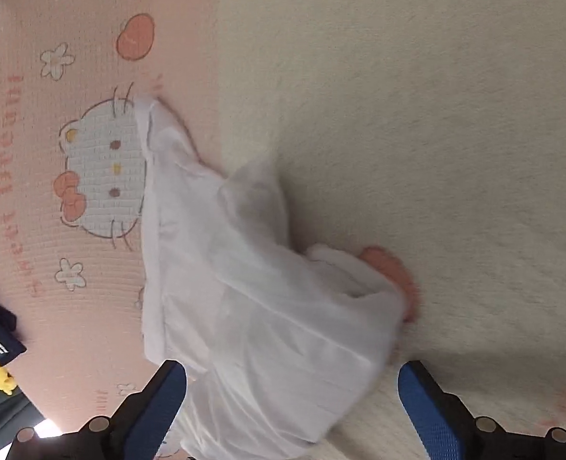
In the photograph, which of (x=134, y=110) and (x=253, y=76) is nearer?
(x=253, y=76)

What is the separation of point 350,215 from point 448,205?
1.93 inches

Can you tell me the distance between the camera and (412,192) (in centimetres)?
10.8

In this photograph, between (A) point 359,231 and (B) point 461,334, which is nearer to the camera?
(B) point 461,334

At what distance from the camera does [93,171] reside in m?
0.30

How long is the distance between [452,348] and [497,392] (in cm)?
2.9

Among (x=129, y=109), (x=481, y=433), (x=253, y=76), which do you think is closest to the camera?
(x=481, y=433)

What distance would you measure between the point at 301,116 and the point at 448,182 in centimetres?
8.3

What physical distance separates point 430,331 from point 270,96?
150 millimetres

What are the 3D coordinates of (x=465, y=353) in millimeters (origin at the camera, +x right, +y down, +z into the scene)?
(75, 47, 94)

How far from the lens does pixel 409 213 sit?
0.11 metres

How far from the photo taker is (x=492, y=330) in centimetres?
8.6

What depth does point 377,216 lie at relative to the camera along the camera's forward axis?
0.12 meters

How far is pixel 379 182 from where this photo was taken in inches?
4.71

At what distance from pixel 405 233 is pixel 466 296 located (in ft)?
0.12

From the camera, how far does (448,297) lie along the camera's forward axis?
102mm

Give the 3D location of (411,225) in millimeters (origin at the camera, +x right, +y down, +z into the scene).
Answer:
(51, -3, 111)

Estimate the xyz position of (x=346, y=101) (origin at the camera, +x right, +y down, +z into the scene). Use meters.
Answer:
(0.028, -0.060, 0.123)

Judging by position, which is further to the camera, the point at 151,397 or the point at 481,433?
the point at 151,397

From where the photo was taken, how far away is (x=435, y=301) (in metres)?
0.11

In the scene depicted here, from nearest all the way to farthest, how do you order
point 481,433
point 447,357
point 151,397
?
point 481,433 < point 151,397 < point 447,357

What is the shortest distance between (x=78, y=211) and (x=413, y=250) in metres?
0.38

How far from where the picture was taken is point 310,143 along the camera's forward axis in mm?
146
